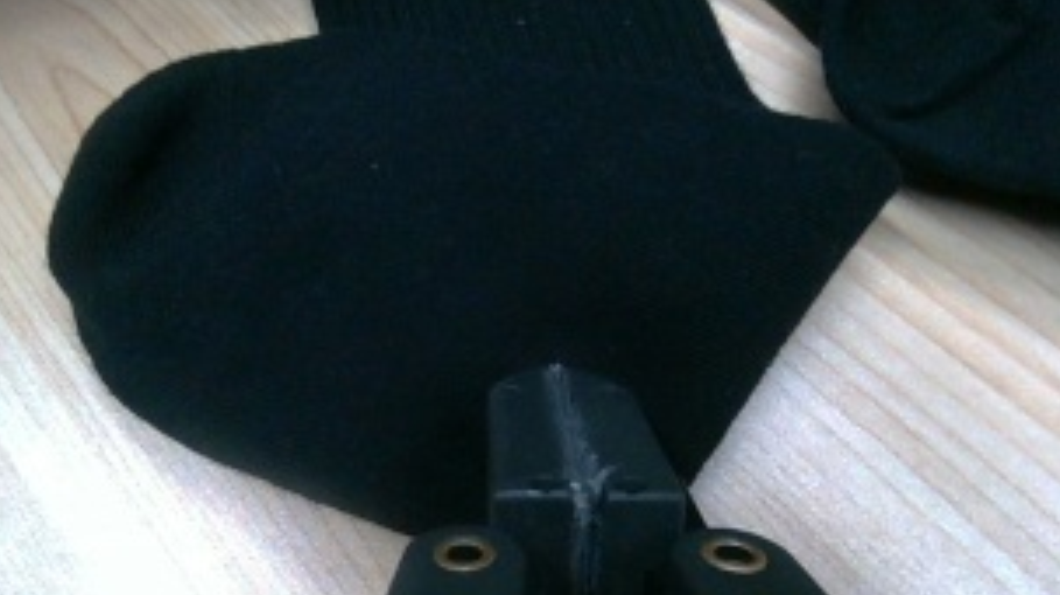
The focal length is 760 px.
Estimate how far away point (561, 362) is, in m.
0.104
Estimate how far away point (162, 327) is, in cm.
10.8
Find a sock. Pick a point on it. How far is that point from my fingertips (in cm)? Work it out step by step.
Where the fingertips would meet: at (537, 460), depth ≈ 11.2 cm
Sock: at (379, 218), depth ≈ 11.1 cm
Forward = object depth - fingertip depth = 11.1 - 11.2 = -0.1 cm
Right of the fingertips ≈ -2.3 cm
Down from the fingertips ≈ -3.5 cm
Distance = √(forward² + right² + down²) = √((-0.1)² + (-2.3)² + (-3.5)²) = 4.2 cm
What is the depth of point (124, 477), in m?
0.118
